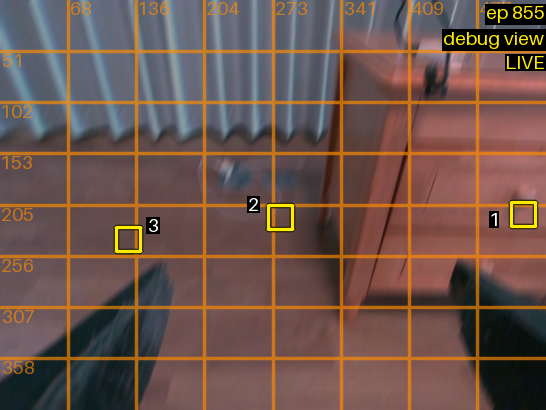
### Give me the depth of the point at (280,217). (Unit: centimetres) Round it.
103

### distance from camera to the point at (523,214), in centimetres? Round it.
53

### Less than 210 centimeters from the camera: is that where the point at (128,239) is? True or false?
true

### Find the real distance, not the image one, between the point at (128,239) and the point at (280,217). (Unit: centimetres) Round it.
43

